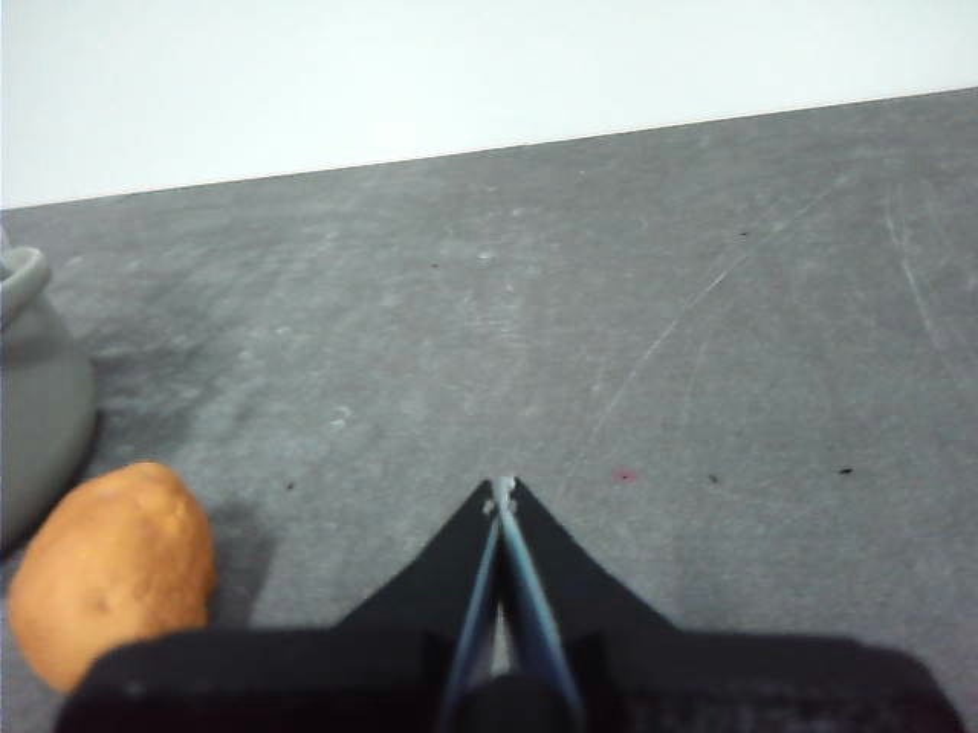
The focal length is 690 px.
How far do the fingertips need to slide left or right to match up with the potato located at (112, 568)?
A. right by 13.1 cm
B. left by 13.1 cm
B
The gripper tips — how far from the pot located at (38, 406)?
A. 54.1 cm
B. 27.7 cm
B
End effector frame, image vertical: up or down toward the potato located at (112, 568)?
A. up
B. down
B
